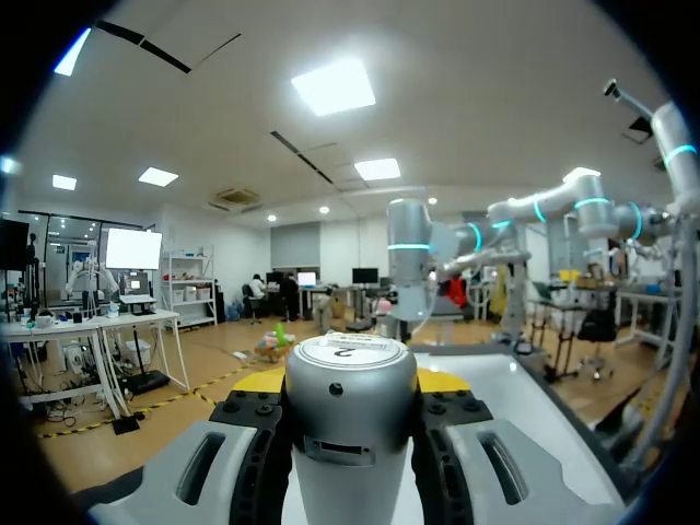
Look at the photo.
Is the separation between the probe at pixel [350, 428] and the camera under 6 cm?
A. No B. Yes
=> A.
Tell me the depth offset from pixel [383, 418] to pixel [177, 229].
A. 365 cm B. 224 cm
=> A.
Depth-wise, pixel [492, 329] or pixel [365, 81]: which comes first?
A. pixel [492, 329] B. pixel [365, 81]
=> B.
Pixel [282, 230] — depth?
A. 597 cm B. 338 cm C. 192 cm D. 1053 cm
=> A.
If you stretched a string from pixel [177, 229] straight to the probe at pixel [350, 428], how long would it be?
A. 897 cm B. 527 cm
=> B.
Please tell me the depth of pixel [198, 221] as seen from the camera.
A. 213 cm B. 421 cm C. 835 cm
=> B.
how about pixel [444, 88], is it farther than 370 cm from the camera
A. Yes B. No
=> B.
